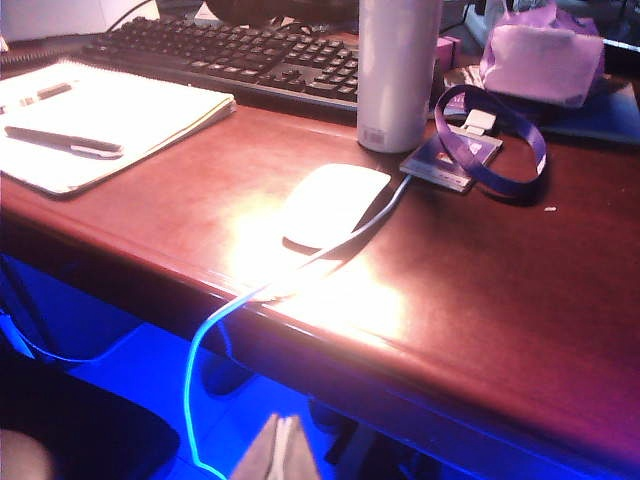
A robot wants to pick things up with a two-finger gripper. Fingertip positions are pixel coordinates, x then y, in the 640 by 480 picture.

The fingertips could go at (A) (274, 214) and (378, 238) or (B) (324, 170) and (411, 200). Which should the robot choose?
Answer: A

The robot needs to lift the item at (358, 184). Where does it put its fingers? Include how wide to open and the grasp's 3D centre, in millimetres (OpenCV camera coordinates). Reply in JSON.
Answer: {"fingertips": [[271, 212], [377, 243]], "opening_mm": 86, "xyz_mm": [-5, -10, 324]}

